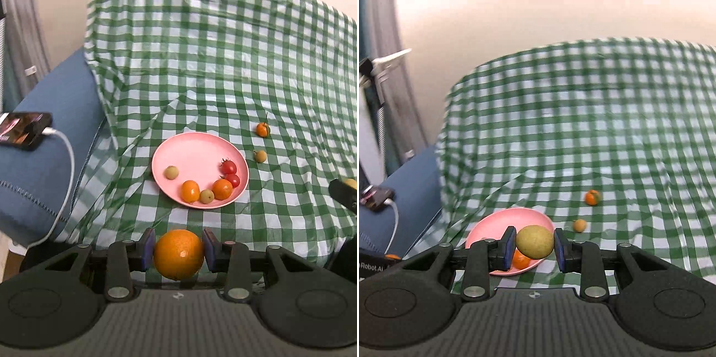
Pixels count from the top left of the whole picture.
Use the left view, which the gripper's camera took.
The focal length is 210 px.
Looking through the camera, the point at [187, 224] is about 35.2 centimeters away.
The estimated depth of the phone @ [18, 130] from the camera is 24.5 centimeters.
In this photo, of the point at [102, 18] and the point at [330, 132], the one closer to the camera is the point at [102, 18].
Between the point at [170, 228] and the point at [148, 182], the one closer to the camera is the point at [170, 228].
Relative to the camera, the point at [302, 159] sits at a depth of 46.1 centimeters.
